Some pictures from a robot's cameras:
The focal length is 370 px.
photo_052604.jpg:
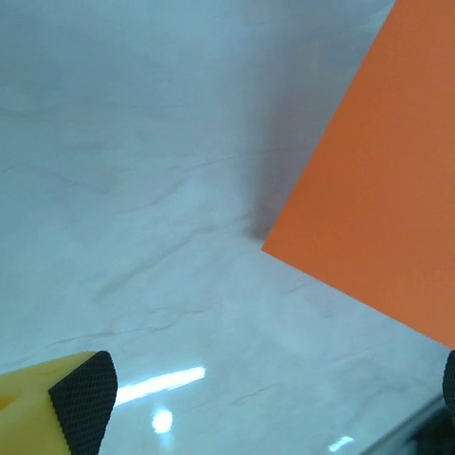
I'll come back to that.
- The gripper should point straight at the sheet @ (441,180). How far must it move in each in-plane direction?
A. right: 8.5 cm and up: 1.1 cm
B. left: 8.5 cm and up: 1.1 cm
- A
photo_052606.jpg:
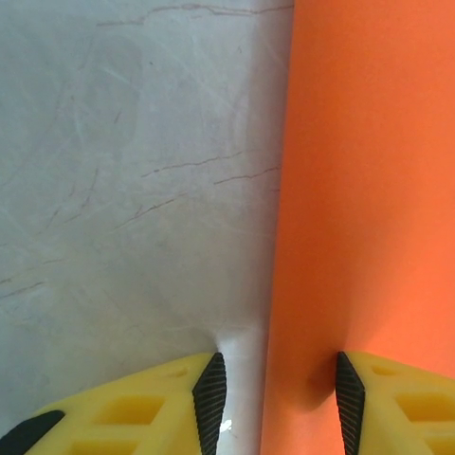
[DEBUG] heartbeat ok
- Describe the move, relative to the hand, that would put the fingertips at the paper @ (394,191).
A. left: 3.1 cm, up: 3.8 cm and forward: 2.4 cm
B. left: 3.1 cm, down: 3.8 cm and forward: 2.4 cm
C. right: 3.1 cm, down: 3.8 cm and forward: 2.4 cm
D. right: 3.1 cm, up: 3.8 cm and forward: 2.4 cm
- D
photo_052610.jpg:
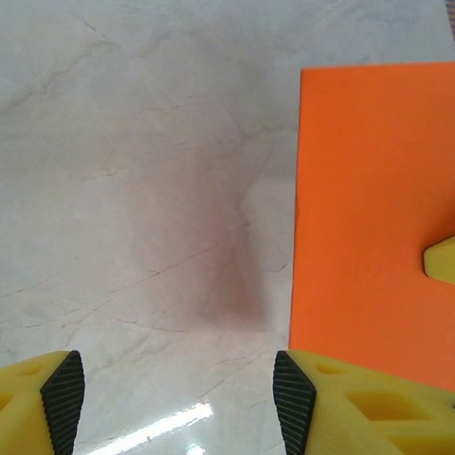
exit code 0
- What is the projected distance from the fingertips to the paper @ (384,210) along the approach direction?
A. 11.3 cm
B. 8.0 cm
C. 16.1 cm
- A
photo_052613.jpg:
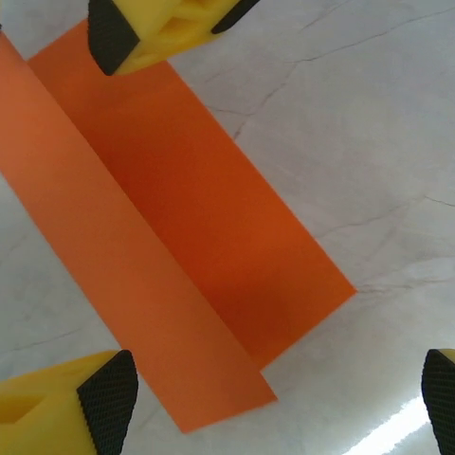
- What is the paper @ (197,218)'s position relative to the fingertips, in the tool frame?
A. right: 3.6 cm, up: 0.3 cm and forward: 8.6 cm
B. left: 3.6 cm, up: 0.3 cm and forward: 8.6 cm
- B
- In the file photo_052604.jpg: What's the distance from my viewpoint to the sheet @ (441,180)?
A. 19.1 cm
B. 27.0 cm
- A
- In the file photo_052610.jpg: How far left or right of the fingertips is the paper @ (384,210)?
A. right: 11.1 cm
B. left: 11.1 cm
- A
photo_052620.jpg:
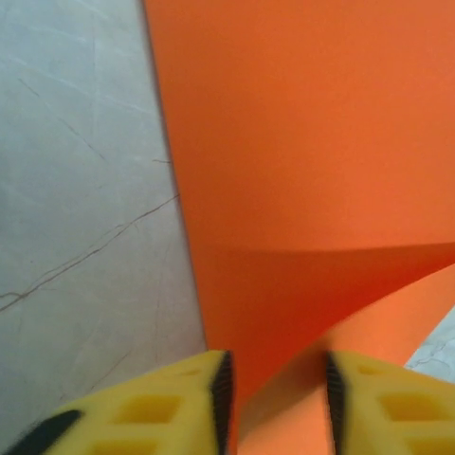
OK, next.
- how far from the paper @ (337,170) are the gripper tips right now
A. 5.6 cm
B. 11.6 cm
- A
